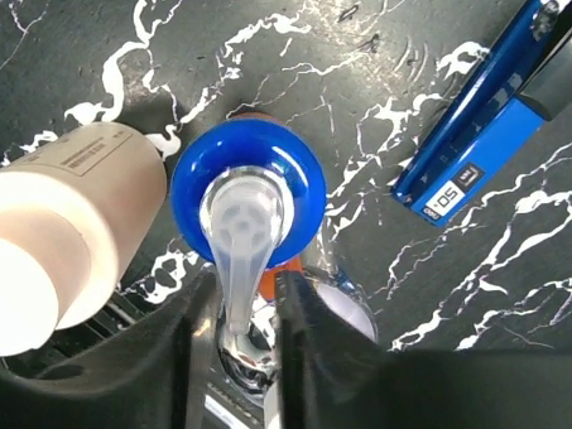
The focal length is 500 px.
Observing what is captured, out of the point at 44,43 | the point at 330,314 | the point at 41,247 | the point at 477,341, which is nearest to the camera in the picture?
the point at 330,314

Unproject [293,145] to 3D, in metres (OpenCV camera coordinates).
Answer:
(0.003, -0.024, 0.177)

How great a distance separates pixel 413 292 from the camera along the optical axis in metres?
0.347

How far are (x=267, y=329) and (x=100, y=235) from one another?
85 mm

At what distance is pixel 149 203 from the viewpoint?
263 millimetres

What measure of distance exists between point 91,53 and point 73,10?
2.4 cm

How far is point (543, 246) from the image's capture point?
0.341m

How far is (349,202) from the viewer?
0.322 m

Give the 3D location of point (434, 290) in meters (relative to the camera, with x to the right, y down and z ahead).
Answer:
(0.104, 0.053, 0.348)

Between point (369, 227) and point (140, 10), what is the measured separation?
0.191 metres

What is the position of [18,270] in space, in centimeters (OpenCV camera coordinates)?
(-8.7, 1.8, 15.8)

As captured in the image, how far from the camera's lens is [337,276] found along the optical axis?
1.114 feet

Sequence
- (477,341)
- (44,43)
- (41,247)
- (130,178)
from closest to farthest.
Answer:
(41,247) < (130,178) < (44,43) < (477,341)

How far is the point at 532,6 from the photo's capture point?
11.12 inches

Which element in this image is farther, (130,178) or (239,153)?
(130,178)

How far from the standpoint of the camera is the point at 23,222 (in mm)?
170

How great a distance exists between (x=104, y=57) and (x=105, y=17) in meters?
0.022

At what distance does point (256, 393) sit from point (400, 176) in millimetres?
165

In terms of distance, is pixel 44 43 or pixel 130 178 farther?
pixel 44 43

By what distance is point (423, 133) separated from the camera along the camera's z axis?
1.016ft

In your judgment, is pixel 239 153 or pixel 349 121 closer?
pixel 239 153

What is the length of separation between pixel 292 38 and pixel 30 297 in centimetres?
20.0

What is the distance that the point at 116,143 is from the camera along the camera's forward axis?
256 mm
